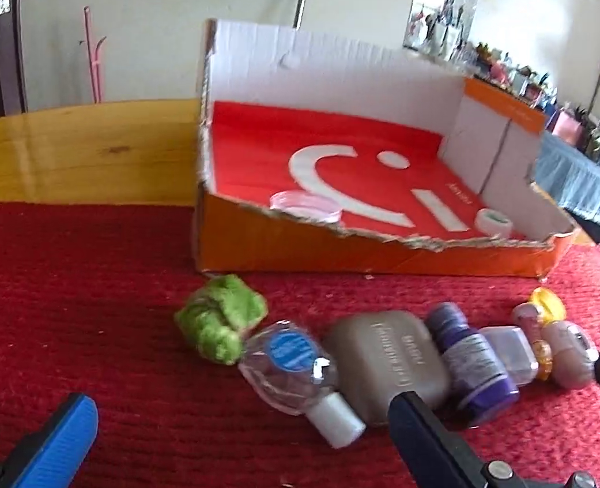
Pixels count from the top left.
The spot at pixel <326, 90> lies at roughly 329 millimetres from the camera.
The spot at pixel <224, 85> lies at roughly 299 millimetres from the camera.
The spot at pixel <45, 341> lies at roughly 118 millimetres from the camera.
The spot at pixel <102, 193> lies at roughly 218 millimetres from the camera.
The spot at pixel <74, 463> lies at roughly 70 millimetres from the camera.
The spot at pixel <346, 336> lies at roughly 138 millimetres from the camera.
